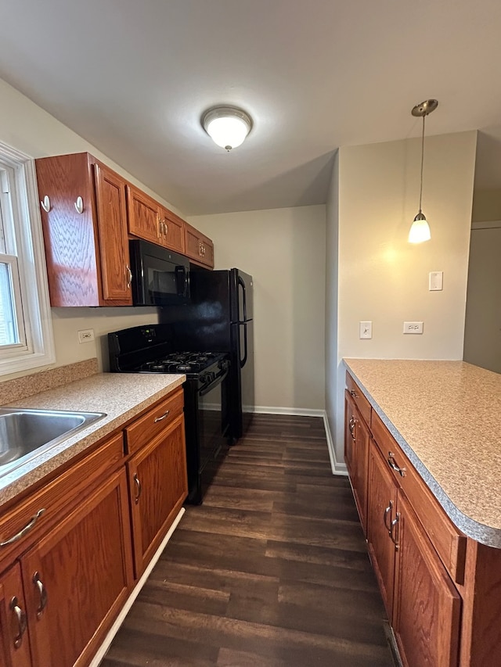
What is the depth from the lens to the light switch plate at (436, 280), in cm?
196.9
